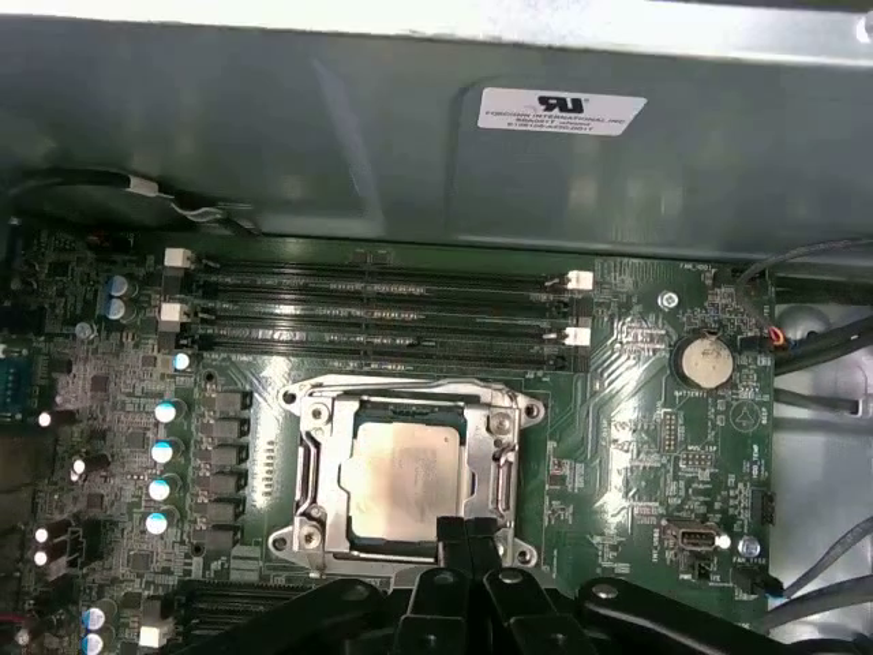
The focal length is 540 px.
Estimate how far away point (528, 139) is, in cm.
11.8
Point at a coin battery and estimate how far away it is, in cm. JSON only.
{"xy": [705, 360], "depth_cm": 20.7}
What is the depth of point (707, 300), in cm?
21.4
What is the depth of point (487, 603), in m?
0.110
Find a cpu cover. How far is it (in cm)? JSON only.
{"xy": [317, 471], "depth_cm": 20.3}
